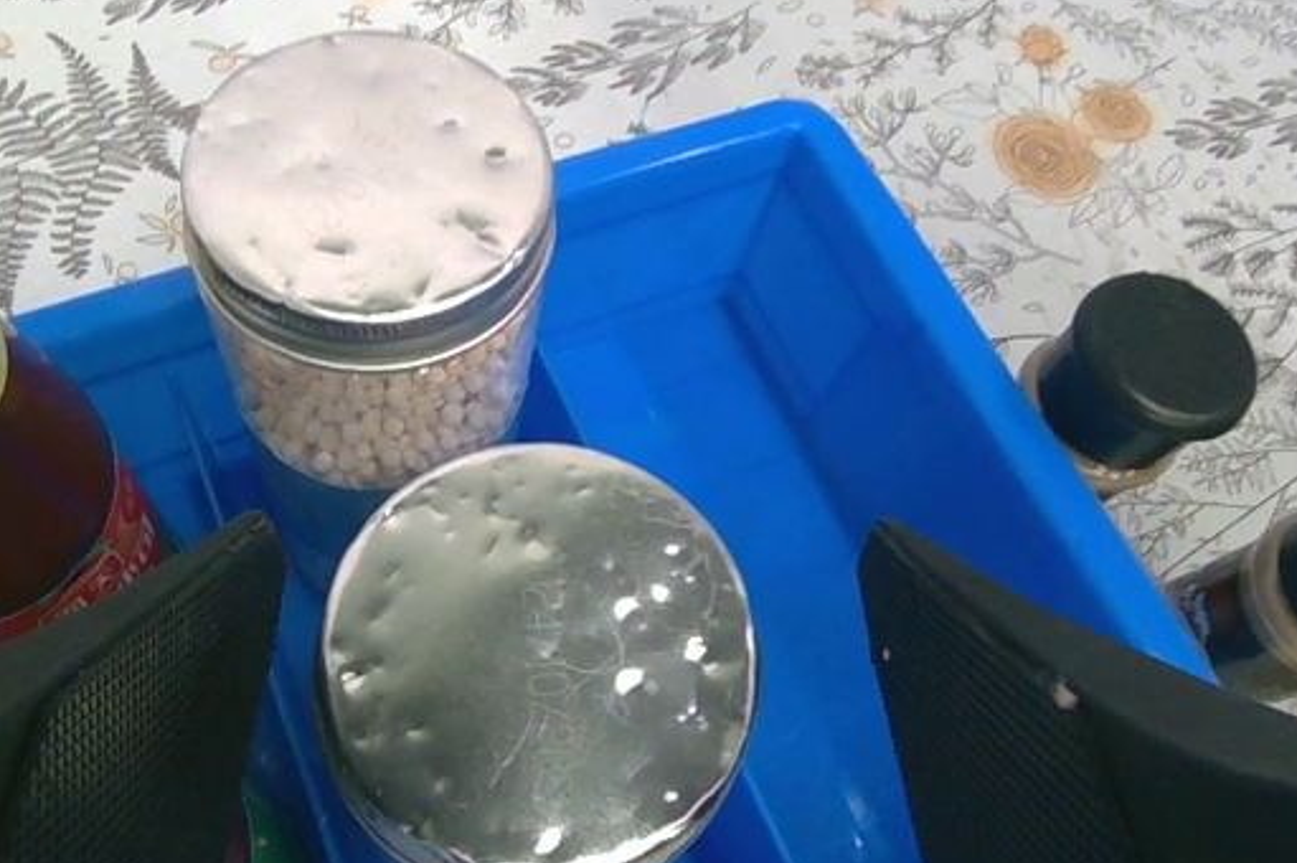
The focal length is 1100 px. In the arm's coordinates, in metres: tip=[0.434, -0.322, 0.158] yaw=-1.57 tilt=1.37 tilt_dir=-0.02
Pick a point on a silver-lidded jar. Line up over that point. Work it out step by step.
Silver-lidded jar: pixel (539, 681)
Going straight down, the gripper lands at: (575, 539)
Offset right in the image: about -0.005 m
Offset up in the image: about -0.021 m
Image right, in the arm's axes = (cos(yaw), sin(yaw)) = (cos(-1.57), sin(-1.57)) = (0.001, -1.000)
Image up, in the arm's axes = (-sin(yaw), cos(yaw)) = (1.000, 0.001)
Move = offset right * image right + offset up * image up = -0.005 * (0.001, -1.000) + (-0.021) * (1.000, 0.001) = (-0.021, 0.005) m
New position = tip + move = (0.434, -0.322) + (-0.021, 0.005) = (0.413, -0.317) m
Distance to move = sqrt((-0.021)^2 + 0.005^2) = 0.022 m
Lined up already (within 0.02 m)? 0.022 >= 0.02, so no
